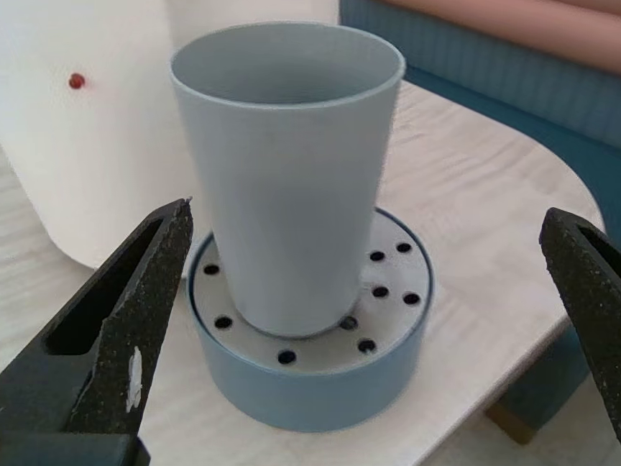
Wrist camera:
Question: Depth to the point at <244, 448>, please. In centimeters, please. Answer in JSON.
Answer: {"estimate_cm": 21.5}

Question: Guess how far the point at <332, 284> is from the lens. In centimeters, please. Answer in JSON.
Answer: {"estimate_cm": 18.5}

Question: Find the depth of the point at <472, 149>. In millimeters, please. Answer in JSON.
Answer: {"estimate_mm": 401}

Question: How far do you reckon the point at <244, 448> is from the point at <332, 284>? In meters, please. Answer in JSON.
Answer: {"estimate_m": 0.092}

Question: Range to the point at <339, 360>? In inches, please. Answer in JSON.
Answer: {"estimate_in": 7.6}

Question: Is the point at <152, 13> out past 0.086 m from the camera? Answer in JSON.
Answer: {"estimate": true}

